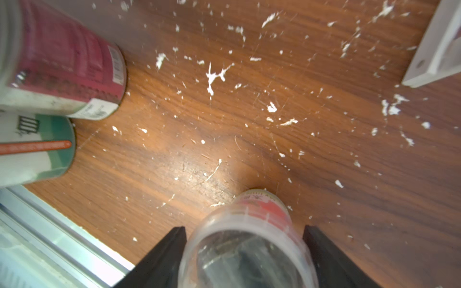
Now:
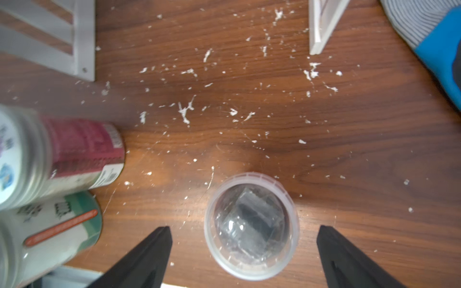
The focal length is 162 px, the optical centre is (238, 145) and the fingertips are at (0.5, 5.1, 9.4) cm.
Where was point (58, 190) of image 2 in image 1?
[23, 104]
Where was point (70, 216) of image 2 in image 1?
[34, 138]
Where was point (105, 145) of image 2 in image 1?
[101, 73]
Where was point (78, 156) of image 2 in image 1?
[59, 73]
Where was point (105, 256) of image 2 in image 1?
[65, 195]
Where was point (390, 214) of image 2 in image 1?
out of view
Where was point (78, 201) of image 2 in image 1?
[51, 124]
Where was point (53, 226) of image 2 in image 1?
[7, 143]
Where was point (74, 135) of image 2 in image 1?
[63, 44]
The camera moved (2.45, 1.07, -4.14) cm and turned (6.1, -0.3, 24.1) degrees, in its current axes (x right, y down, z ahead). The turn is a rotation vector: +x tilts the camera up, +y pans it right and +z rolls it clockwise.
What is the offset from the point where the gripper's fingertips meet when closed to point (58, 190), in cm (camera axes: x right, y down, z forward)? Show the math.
Same point in image 1: (23, 104)
Lens distortion: small
With the camera's turn undone = (23, 104) rotated by (-6.1, 0.3, -24.1) degrees = (29, 212)
Disparity in x = 29 - 58 = -29 px
Pixels from centre = 29 - 238 = -209 px
Depth = (focal length × move right - pixels from centre × move ahead) / disparity = (162 × 2.45 - (-209) × (-4.14)) / (-29) = (396.9 - 865.26) / (-29) = -468.36 / (-29) = 16.2 cm
Right of the camera ≈ -18.1 cm
Down from the camera ≈ 4.2 cm
Offset = (right, down, depth) - fingertips = (-18.1, 4.2, 16.2) - (0.5, 5.1, 9.4) = (-18.6, -0.9, 6.8) cm
If I closed now, would that point be between the fingertips? no
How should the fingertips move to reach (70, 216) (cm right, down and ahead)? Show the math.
Same point in image 1: (34, 138)
Lens distortion: small, but non-square pixels can throw off triangulation
Depth ≈ 19.3 cm
Right of the camera ≈ -20.3 cm
Down from the camera ≈ 7.9 cm
Offset = (right, down, depth) - fingertips = (-20.3, 7.9, 19.3) - (0.5, 5.1, 9.4) = (-20.8, 2.8, 9.9) cm
If I closed now, would that point be between the fingertips? no
